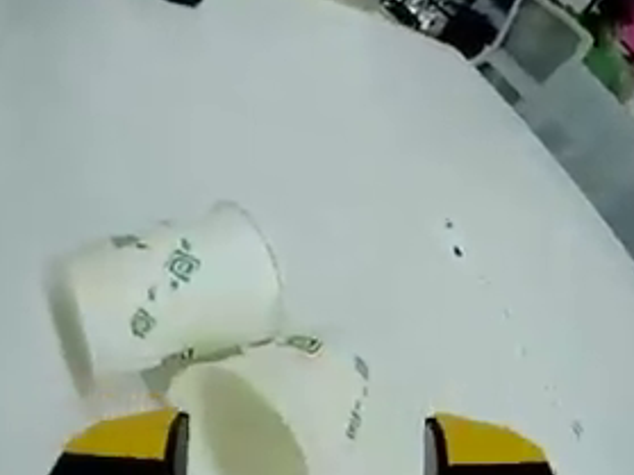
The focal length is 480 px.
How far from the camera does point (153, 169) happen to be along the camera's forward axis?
293 mm

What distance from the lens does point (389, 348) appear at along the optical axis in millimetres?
308

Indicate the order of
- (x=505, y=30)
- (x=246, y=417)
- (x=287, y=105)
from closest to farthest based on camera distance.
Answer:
(x=246, y=417), (x=287, y=105), (x=505, y=30)

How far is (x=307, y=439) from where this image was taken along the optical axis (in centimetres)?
15.7

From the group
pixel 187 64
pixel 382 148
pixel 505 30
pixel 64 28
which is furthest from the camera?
pixel 505 30

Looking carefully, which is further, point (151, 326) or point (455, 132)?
point (455, 132)

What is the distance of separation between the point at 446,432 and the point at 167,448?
0.197 feet

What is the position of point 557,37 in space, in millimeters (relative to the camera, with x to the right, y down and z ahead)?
(914, -725, 1519)

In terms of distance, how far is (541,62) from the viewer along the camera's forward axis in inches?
64.11

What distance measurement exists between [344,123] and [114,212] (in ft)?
0.926

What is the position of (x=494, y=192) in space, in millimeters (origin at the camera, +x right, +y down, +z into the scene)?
(228, -55, 586)

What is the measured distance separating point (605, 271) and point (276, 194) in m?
0.594

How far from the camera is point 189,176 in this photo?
30.8 cm

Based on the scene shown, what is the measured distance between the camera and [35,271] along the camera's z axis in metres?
0.206

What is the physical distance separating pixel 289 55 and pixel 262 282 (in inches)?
15.29

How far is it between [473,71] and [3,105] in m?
0.989

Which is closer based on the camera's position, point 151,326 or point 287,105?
point 151,326

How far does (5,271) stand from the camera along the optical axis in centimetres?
19.6

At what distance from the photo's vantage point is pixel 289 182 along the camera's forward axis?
1.189 ft

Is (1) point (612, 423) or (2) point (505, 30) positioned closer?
(1) point (612, 423)

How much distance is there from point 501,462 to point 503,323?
34.4cm

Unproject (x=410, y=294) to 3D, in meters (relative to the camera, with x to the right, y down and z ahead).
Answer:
(0.070, 0.044, 0.356)

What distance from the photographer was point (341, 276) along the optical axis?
329 millimetres
